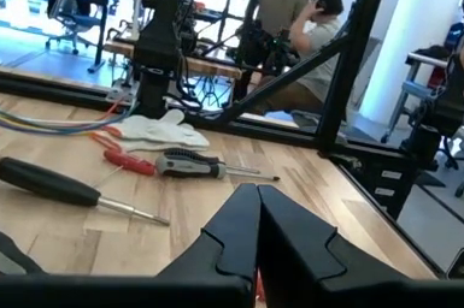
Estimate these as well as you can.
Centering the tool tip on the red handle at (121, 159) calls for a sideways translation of 5.7 in left.
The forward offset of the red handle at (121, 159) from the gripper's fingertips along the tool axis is 15.5 in.
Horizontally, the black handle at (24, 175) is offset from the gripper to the left.
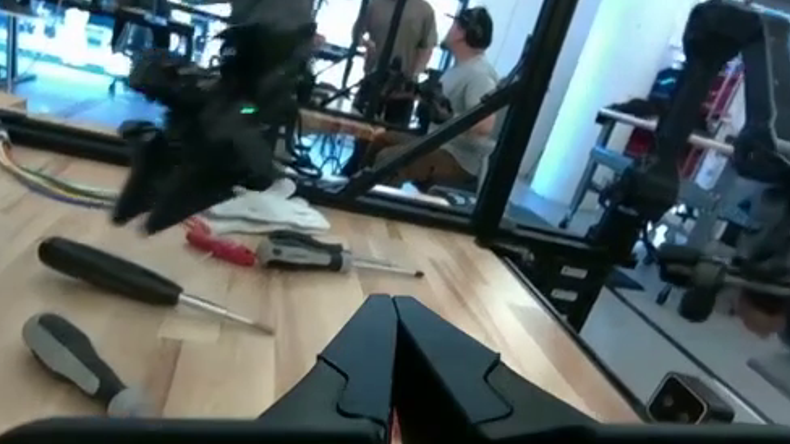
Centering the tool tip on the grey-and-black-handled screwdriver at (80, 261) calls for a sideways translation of 8.5 in left.
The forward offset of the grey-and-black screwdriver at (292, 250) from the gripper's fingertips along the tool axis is 16.2 in.
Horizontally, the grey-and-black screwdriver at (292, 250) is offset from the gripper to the left.
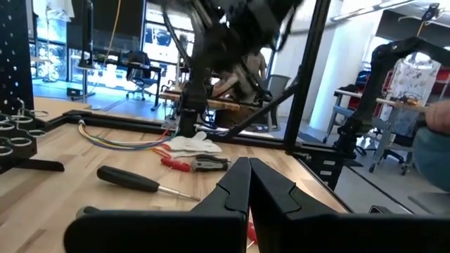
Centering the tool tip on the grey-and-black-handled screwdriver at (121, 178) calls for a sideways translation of 8.1 in left.
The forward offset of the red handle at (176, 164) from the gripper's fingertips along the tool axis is 14.7 in.
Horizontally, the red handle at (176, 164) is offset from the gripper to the left.
